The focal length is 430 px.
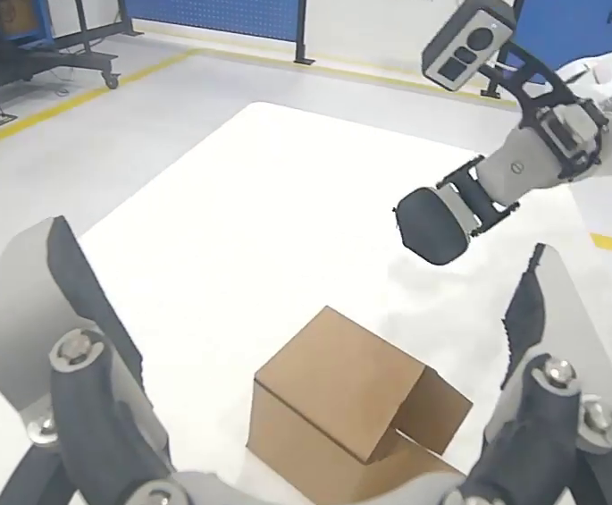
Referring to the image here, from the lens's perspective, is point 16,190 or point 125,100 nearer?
point 16,190

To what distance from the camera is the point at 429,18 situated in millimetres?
2800

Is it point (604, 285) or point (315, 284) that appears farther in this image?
point (604, 285)

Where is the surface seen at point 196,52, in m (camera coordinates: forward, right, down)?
(3.297, -0.869, -1.577)

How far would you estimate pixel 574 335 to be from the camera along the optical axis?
0.091m

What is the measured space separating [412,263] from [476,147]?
2.032 m

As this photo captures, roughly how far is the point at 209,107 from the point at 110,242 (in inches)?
83.75

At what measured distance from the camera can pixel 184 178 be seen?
0.583 metres

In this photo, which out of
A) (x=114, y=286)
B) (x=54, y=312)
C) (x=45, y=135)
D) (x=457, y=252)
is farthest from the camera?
(x=45, y=135)

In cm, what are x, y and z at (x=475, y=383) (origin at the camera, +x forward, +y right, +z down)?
(37.2, 14.8, 11.5)

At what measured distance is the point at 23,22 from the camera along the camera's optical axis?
2.623 meters

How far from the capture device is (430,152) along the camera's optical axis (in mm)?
731

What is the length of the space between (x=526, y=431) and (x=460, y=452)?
0.285m

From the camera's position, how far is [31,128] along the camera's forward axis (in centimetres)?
203.1

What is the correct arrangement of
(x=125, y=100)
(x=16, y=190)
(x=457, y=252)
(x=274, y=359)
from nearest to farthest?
(x=274, y=359) → (x=457, y=252) → (x=16, y=190) → (x=125, y=100)

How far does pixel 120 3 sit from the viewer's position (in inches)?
135.25

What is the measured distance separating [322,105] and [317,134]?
1.938 meters

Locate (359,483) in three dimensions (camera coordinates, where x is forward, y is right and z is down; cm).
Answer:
(24.2, 3.0, 12.9)

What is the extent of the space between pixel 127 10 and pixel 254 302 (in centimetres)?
395.1

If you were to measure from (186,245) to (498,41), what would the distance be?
355 mm

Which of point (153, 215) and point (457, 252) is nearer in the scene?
point (457, 252)

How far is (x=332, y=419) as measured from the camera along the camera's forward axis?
242 millimetres

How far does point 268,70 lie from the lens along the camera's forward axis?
3.047 meters
